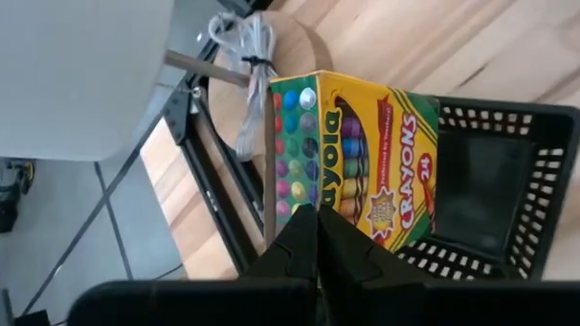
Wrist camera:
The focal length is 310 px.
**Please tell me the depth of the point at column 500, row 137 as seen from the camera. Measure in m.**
0.210 m

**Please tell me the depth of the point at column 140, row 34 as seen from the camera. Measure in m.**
0.145 m

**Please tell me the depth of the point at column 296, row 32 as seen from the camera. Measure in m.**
0.276 m

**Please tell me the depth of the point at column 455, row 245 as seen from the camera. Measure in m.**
0.222 m

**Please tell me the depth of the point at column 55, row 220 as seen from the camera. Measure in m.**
3.007 m

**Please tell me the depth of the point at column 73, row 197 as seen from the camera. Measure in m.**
2.736 m

